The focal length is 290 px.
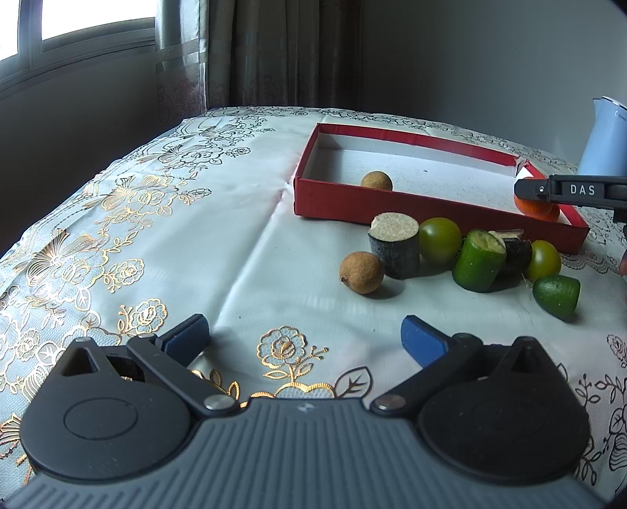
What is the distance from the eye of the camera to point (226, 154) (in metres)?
0.361

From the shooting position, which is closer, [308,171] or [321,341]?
[321,341]

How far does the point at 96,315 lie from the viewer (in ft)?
0.481

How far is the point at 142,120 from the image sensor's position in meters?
0.657

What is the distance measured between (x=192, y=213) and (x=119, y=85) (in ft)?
2.085

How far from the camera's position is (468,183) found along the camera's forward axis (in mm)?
314

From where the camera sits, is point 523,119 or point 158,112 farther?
point 523,119

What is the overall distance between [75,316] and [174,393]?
0.138m

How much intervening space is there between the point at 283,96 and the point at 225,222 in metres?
0.751

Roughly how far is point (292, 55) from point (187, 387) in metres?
0.965

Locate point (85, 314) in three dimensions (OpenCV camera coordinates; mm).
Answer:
(-142, 42, 146)

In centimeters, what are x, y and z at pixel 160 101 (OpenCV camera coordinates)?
(-39.3, -39.9, 64.8)

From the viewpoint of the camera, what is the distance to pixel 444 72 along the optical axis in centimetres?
95.5

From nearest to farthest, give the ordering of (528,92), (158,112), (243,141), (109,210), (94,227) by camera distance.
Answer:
(94,227) → (109,210) → (243,141) → (158,112) → (528,92)

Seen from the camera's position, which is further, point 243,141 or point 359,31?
point 359,31

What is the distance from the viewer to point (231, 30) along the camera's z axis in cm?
57.6

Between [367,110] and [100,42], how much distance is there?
1.132 metres

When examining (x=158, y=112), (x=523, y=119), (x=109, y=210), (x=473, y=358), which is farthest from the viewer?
(x=523, y=119)

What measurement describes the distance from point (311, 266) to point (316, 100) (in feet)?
3.068

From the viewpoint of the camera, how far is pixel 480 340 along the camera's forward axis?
8.6cm

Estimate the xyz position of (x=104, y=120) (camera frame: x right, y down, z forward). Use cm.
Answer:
(-51.7, -33.1, 56.5)

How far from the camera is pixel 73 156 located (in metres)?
0.529

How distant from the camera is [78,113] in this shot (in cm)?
49.9
